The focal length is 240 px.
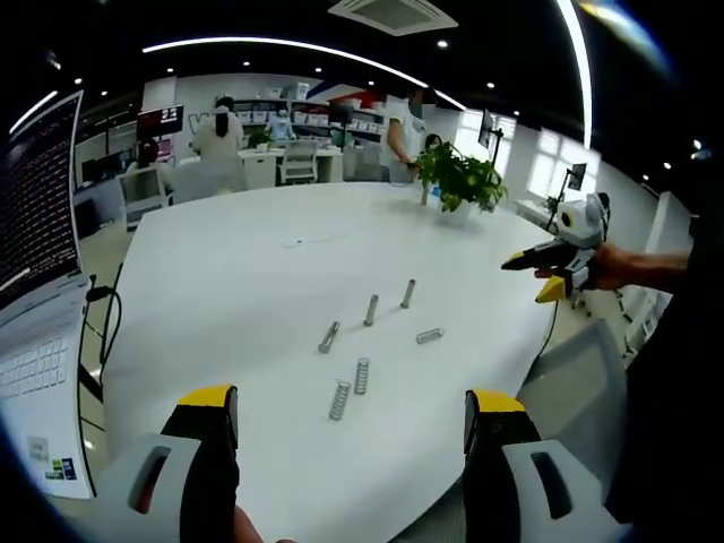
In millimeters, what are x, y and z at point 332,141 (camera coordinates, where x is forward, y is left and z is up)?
(3983, 474, 2675)

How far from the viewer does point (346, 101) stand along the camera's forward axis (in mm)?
4942

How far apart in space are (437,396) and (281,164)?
3.14 meters

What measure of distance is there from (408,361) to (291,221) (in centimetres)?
56.2

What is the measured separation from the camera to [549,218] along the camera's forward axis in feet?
7.73

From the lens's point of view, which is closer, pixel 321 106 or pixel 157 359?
pixel 157 359

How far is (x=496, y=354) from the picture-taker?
36.1 centimetres

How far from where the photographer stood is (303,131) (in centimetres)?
486.0

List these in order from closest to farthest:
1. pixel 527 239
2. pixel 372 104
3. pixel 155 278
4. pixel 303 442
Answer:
pixel 303 442 < pixel 155 278 < pixel 527 239 < pixel 372 104

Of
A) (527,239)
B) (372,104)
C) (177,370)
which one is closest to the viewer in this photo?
(177,370)

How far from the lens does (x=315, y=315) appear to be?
1.283ft

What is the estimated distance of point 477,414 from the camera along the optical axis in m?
0.08

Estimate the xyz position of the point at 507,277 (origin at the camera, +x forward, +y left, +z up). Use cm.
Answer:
(61.3, -44.9, 1.4)

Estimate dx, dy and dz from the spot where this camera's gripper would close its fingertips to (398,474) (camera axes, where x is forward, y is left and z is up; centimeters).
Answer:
(8.1, -4.2, -15.1)

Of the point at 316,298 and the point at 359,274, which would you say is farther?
the point at 359,274

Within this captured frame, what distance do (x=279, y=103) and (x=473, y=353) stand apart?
6087 millimetres

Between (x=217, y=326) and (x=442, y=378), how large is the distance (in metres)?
0.35

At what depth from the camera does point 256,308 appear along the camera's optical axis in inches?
14.97

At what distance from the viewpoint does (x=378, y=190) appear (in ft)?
4.03

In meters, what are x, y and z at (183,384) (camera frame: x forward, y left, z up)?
(0.236, 0.230, -0.135)

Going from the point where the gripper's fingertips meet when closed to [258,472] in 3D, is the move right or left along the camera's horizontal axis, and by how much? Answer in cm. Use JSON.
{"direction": "left", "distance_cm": 10.6}

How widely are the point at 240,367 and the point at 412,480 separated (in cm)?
25.8

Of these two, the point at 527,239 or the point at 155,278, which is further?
the point at 527,239

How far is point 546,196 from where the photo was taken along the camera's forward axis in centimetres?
387.0

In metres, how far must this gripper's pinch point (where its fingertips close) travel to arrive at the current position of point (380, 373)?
0.21

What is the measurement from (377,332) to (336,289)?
0.13 metres

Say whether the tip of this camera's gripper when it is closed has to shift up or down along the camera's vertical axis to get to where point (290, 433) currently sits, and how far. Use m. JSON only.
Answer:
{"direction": "down", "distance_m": 0.112}
